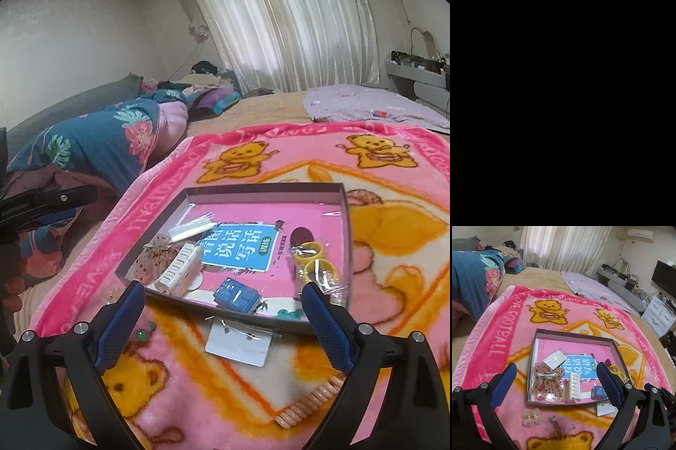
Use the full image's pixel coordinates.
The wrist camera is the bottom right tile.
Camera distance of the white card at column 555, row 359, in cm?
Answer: 29 centimeters.
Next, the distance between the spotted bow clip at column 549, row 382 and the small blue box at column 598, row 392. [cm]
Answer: 13 centimeters.
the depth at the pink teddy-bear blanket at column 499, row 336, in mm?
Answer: 308 millimeters.
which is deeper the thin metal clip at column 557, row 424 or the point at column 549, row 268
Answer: The point at column 549, row 268.
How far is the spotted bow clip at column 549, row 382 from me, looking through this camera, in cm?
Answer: 22 centimeters.
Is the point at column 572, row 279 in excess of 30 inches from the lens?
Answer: Yes.
